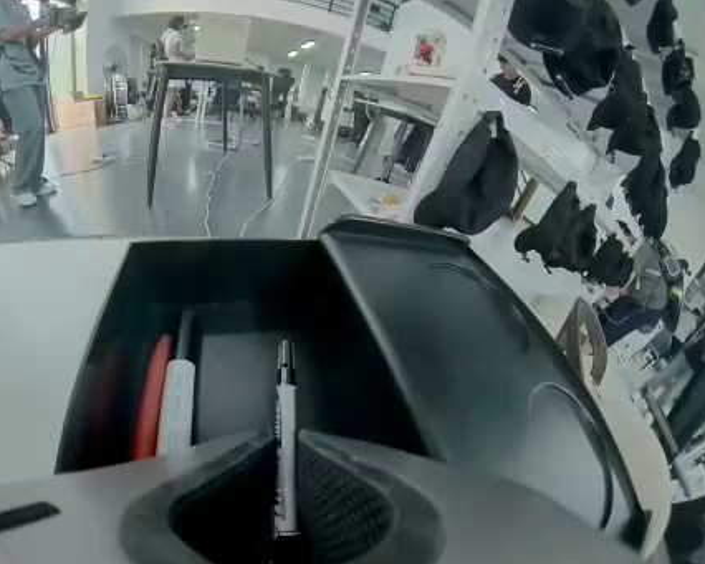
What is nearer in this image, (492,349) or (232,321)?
(492,349)

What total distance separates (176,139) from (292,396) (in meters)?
3.113

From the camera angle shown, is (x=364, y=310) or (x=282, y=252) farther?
(x=282, y=252)

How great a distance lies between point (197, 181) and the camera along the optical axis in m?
1.454

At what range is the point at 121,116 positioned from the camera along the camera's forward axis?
7.678 ft

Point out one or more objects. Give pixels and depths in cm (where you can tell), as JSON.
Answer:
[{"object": "pen", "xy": [282, 445]}, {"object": "marker", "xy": [285, 406], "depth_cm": 11.4}]

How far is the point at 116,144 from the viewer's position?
1.680m

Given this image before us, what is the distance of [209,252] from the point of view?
132mm

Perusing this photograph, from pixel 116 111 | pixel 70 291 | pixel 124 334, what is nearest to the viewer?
pixel 124 334

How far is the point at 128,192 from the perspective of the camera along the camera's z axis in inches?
44.20

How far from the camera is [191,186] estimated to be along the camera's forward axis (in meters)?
1.377

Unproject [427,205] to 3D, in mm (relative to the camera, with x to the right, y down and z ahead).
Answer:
(140, -139, 465)

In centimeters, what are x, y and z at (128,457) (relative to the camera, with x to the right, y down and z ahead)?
(-9.9, 8.1, 6.7)

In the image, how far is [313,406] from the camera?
0.134 metres

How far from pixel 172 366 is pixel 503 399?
0.538ft

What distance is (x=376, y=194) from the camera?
0.863 meters

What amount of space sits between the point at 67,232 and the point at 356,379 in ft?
5.200

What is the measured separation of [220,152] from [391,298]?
8.447 ft
